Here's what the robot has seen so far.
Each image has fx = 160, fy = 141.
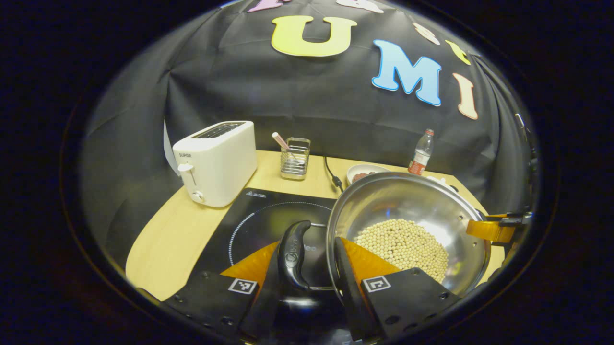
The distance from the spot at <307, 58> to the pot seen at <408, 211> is 0.609 metres.
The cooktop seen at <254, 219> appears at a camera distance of 0.236 metres.
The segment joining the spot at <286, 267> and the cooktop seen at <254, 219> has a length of 0.166 metres.
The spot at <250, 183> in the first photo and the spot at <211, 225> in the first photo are 0.189 metres apart.
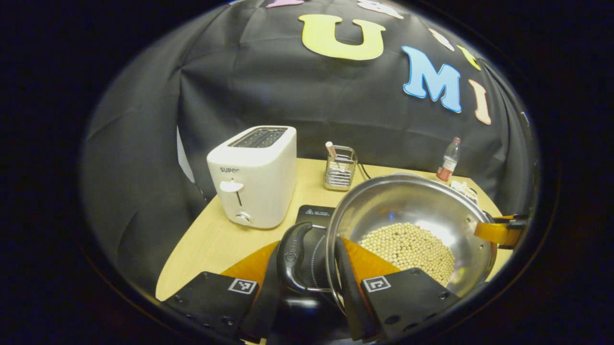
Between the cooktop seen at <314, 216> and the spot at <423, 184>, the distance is 0.205 metres.
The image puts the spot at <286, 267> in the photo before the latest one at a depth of 0.087 metres.
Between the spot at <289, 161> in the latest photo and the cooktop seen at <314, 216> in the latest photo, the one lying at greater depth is the spot at <289, 161> in the latest photo.
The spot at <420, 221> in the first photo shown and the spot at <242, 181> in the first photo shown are 0.423 metres apart.
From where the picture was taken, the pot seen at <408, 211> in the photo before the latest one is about 0.232 metres away.
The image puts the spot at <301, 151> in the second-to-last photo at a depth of 0.425 metres.
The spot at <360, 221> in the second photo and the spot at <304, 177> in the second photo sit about 0.284 metres from each other.
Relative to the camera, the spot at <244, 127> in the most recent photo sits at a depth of 0.514 metres.
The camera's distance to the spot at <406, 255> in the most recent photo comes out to 0.160 metres.
